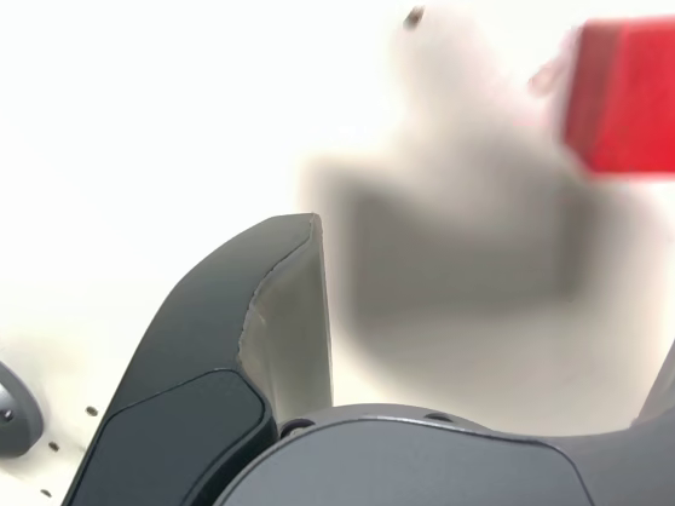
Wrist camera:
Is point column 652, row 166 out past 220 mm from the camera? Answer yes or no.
no
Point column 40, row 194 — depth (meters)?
0.237 m
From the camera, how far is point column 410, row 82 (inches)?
7.0 in
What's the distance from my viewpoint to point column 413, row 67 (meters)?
0.174 m
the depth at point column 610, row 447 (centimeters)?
5.6 cm
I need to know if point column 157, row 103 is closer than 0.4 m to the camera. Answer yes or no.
yes
